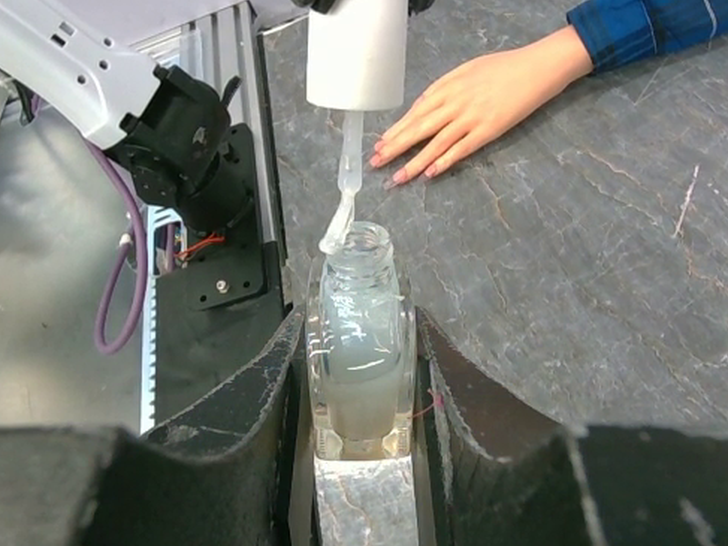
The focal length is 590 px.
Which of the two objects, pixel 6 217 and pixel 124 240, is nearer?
pixel 124 240

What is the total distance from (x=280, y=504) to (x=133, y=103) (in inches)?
14.11

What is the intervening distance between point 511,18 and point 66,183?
49.9 centimetres

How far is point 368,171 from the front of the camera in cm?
52.1

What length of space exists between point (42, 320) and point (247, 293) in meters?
0.214

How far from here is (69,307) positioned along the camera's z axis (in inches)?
21.50

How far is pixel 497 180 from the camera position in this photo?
0.478m

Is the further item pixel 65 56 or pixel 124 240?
pixel 124 240

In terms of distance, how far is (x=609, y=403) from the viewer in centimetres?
37.7

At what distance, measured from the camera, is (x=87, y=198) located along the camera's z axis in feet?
2.000

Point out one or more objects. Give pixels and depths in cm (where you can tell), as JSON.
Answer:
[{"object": "clear polish bottle", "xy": [356, 346]}, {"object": "white cap", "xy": [362, 24], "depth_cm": 8.6}]

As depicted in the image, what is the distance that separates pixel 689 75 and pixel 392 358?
480 mm

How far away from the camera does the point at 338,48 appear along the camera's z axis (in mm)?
88

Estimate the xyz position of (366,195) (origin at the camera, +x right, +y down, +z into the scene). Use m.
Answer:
(0.003, -0.068, 0.510)

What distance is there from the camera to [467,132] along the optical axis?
485 millimetres

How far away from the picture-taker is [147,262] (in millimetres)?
540

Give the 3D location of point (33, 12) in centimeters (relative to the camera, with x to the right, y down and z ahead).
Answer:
(-20.6, -16.2, 35.6)

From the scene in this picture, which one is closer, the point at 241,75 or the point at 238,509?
the point at 238,509
